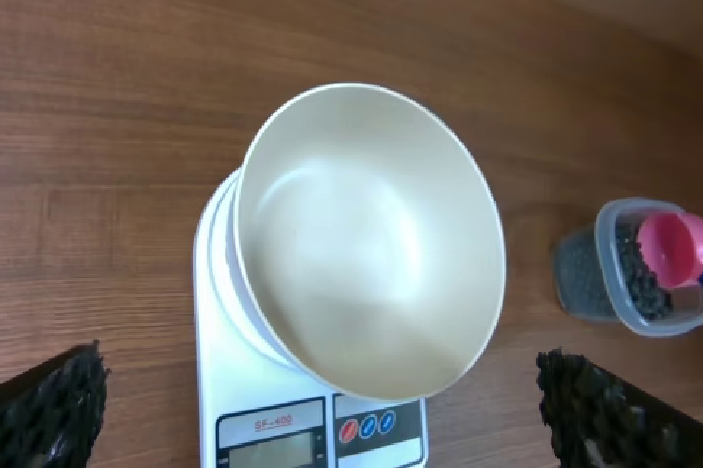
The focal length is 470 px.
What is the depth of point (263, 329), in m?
0.210
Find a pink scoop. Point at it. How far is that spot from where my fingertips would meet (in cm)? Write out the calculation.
Where the fingertips would meet: pixel (329, 374), depth ~ 9.5 cm
Pink scoop: pixel (679, 241), depth ~ 43.6 cm
Ahead = object depth - fingertip depth = 43.6 - 9.5 = 34.1 cm
Right of the fingertips ~ 32.3 cm
Down from the fingertips ~ -0.3 cm
Straight-line distance = sqrt(ahead**2 + right**2 + down**2) = sqrt(34.1**2 + 32.3**2 + (-0.3)**2) = 47.0 cm
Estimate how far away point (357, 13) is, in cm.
42.2
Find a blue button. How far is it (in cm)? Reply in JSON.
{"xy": [370, 422], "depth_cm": 30.2}
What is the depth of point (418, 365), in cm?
25.8
